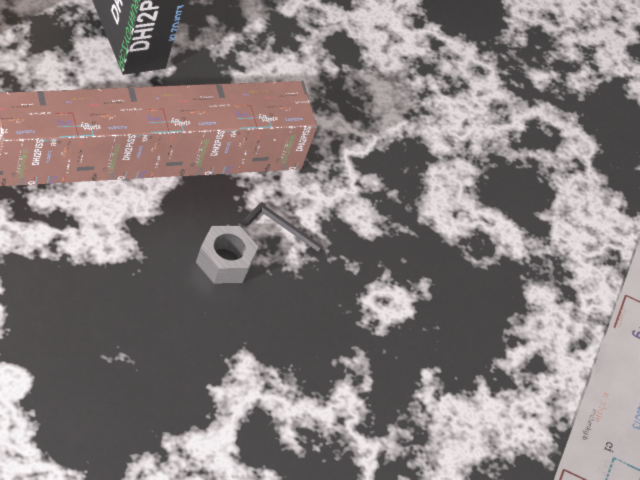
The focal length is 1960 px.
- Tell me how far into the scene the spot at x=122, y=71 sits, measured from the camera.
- 4.3 feet
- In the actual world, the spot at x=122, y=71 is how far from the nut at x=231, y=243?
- 0.5 feet
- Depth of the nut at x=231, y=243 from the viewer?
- 4.1 feet
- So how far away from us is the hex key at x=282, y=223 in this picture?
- 4.2 feet
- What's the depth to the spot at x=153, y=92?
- 4.1 feet
